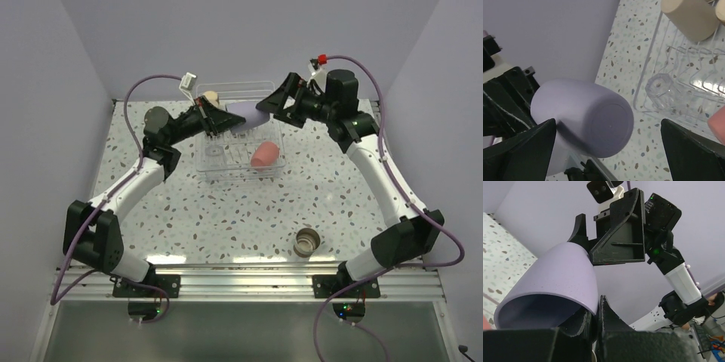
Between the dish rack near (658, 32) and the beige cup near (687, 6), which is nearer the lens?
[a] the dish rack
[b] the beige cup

b

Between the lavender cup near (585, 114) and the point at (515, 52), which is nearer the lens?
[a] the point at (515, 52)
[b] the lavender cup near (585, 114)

b

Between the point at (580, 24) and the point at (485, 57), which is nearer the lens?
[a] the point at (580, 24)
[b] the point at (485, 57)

b

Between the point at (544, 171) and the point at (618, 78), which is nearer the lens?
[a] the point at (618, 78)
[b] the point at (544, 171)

b

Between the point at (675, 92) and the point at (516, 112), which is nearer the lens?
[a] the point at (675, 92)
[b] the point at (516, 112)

b

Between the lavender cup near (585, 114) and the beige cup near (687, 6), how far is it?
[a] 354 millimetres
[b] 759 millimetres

a

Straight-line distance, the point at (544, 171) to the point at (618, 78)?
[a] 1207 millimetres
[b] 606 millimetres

b

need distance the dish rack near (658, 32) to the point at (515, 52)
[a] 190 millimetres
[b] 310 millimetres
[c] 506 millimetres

c

